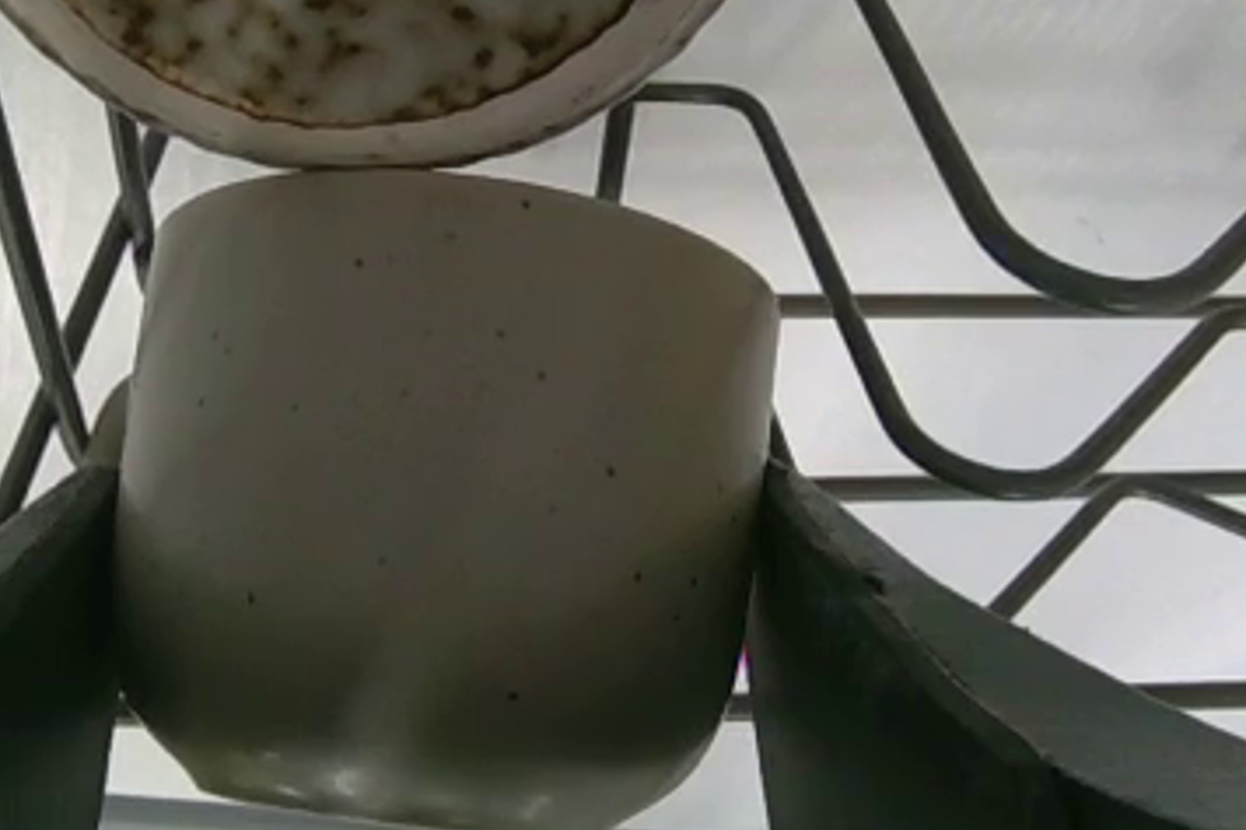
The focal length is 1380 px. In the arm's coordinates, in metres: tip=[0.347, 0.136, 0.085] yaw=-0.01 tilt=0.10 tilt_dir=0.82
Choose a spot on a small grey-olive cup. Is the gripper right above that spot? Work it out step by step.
Small grey-olive cup: pixel (446, 611)
Going straight down, the gripper lands at: (417, 96)
Gap right in the image: about -0.001 m
Gap up in the image: about 0.026 m (as if seen from straight overhead; perspective puts the point's pixel below the landing spot)
Image right, in the arm's axes = (cos(yaw), sin(yaw)) = (cos(-0.01), sin(-0.01)) = (1.000, -0.010)
Image up, in the arm's axes = (-sin(yaw), cos(yaw)) = (0.010, 1.000)
Move = gap right * image right + gap up * image up = -0.001 * (1.000, -0.010) + 0.026 * (0.010, 1.000) = (-0.001, 0.026) m
Goal = tip + move = (0.347, 0.136) + (-0.001, 0.026) = (0.346, 0.162) m
Length of the move = sqrt((-0.001)^2 + 0.026^2) = 0.026 m
Lined up (within 0.02 m)? 0.026 >= 0.02, so no
